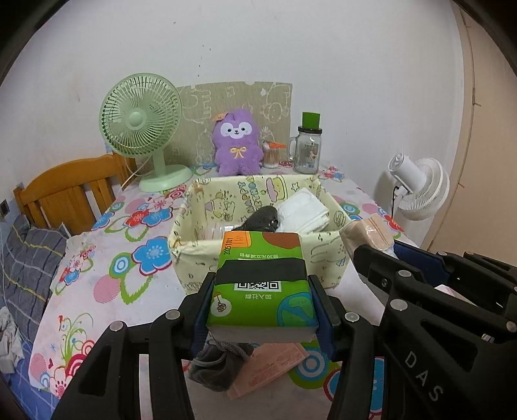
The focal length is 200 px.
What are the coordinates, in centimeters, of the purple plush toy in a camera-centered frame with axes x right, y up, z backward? (-5.7, 19.5, -51.5)
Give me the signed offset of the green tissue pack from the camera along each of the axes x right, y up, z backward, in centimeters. (0.0, -3.6, -8.8)
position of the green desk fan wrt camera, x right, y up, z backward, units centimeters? (-26.1, 24.7, -32.5)
